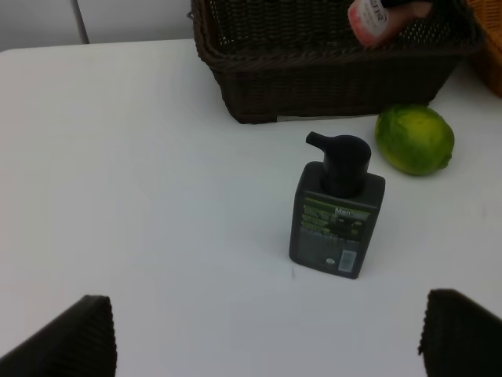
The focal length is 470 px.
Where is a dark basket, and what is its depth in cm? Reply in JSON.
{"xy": [329, 87], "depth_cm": 50.1}
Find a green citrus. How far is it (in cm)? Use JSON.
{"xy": [414, 140], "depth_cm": 46.1}
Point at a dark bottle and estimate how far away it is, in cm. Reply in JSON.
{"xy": [337, 212], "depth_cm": 35.3}
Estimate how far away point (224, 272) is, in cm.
41.6
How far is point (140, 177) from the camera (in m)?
0.48
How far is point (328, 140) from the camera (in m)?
0.34
